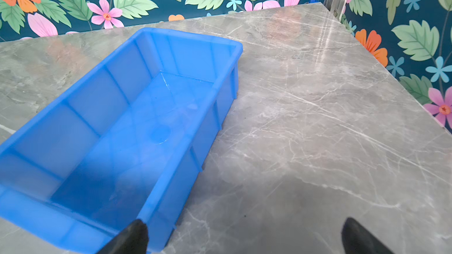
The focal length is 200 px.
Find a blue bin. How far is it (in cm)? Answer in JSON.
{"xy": [100, 165], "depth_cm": 19.4}
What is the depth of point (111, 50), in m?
0.328
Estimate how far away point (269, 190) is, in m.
0.176
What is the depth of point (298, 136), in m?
0.210
